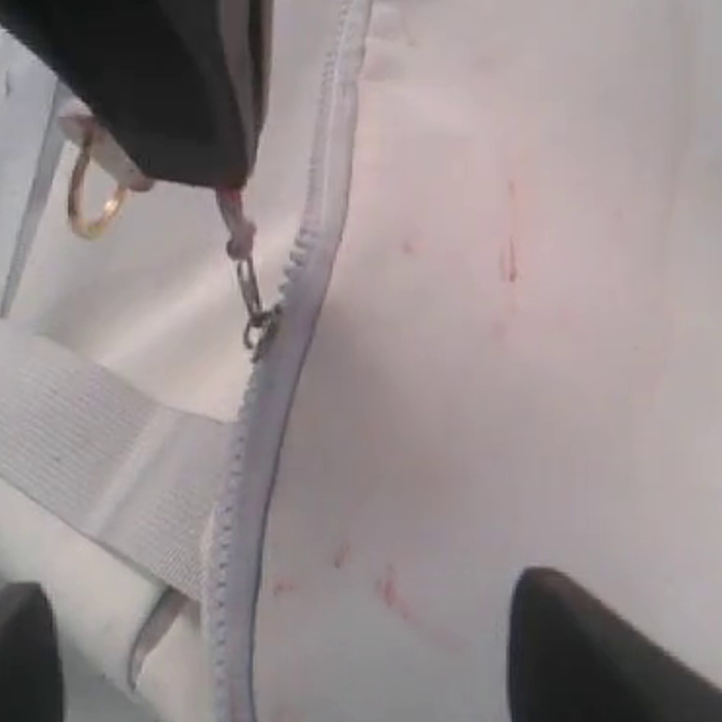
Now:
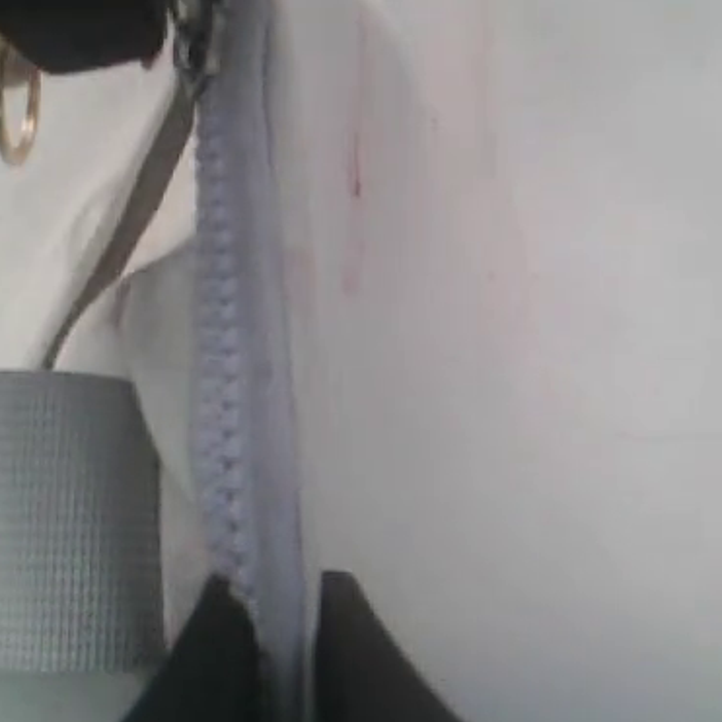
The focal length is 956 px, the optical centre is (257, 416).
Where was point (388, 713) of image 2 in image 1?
on the gripper
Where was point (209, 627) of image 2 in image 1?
on the gripper
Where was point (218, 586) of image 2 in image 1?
on the gripper
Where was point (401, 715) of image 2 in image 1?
on the gripper
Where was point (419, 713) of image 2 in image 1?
on the gripper
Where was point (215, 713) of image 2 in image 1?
on the gripper
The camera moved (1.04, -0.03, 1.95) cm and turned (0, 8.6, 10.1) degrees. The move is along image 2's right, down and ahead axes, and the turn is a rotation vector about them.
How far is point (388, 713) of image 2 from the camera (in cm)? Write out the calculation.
Same point in image 1: it moves with the camera, so can't triangulate
Estimated depth ≈ 8.4 cm
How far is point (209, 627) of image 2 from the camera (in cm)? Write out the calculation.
Same point in image 1: it moves with the camera, so can't triangulate
Estimated depth ≈ 10.2 cm
